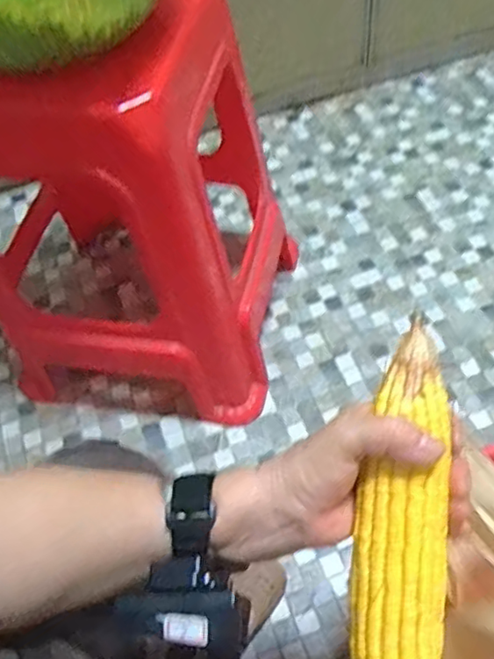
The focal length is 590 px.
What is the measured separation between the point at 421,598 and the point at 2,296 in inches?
26.48

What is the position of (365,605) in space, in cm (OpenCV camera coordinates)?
(6.7, 15.7, 31.1)

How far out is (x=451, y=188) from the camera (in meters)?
1.104

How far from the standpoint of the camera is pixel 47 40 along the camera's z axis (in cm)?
52.9

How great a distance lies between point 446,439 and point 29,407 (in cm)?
75.5

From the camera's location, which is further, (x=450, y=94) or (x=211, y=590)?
(x=450, y=94)

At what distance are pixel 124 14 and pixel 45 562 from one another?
440 mm

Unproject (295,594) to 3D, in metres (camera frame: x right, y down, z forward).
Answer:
(0.064, 0.348, 0.729)

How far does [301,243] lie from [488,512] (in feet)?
2.420

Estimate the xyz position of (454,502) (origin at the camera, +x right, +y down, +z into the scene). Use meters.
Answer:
(0.117, 0.098, 0.313)

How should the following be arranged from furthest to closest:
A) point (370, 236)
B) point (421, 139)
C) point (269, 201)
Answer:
1. point (421, 139)
2. point (370, 236)
3. point (269, 201)

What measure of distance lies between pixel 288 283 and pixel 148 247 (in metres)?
0.361

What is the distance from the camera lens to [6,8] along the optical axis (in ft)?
1.546

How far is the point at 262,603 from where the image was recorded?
0.692 m

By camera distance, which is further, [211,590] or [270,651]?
[270,651]

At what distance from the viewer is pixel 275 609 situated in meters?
0.717

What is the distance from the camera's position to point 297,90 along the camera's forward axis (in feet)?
4.022

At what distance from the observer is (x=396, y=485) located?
1.004 feet

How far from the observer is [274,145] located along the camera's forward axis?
1.199 metres

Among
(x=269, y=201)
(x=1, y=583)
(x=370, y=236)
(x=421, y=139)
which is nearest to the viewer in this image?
(x=1, y=583)

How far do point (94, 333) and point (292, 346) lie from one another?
31.3 cm

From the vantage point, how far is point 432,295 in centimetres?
98.1

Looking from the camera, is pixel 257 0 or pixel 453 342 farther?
pixel 257 0
